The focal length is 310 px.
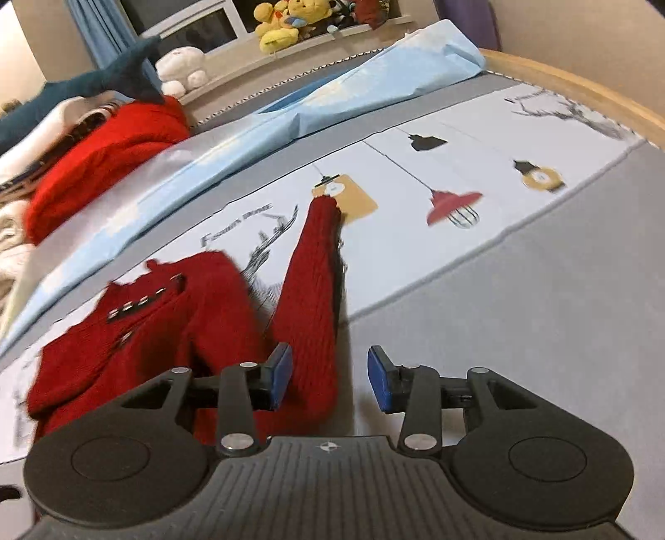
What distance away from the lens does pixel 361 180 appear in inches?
16.53

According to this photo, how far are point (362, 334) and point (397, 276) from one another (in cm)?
6.8

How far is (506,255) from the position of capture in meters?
0.266

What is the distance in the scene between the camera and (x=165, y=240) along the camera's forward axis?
0.515 metres

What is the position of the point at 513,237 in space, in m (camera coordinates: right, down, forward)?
(0.186, -0.043, 0.275)

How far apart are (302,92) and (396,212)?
657 millimetres

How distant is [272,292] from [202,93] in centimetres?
106.8

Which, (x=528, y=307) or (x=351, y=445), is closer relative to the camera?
(x=351, y=445)

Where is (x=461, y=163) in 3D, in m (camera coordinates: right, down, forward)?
(0.177, -0.158, 0.377)

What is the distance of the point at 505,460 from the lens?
0.046 metres

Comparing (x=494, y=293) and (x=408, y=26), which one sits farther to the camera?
(x=408, y=26)

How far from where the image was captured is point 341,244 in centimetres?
34.7

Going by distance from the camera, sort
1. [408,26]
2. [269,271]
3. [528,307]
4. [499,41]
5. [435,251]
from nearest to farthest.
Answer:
[528,307] → [435,251] → [269,271] → [499,41] → [408,26]

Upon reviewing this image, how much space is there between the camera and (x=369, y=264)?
0.315 m

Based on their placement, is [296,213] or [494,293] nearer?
[494,293]

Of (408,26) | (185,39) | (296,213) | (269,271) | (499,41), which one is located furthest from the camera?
(185,39)

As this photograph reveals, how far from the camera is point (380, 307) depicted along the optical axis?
27.9cm

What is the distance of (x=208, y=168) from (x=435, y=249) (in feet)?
1.745

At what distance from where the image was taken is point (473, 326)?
23.5 centimetres

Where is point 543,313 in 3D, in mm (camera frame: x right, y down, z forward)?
(178, 28, 216)

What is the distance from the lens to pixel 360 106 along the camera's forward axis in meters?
0.574

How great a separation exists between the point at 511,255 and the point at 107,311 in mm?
538

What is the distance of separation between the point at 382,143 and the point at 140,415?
506 mm
